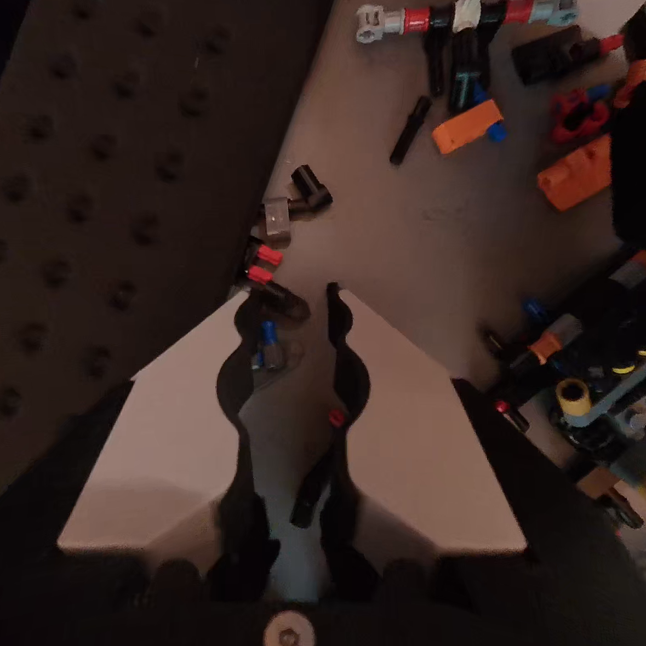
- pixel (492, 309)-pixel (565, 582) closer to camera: pixel (565, 582)
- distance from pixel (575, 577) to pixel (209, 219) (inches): 5.0
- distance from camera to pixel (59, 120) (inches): 5.6
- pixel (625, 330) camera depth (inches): 5.0
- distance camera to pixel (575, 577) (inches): 2.4
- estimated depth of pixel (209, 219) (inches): 5.5
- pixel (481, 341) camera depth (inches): 6.1
